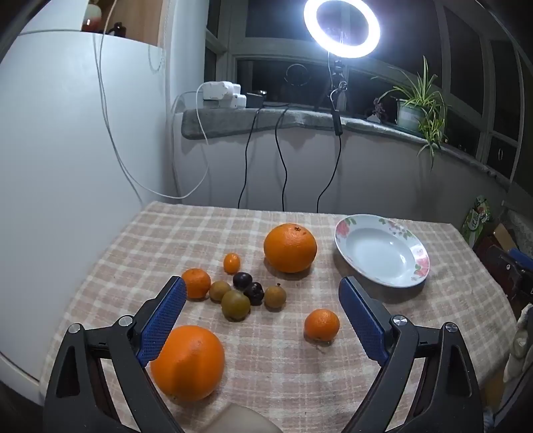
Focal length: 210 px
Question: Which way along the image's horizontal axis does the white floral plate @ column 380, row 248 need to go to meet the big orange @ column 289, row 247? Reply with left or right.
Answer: left

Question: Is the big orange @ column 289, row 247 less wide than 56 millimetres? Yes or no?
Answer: no

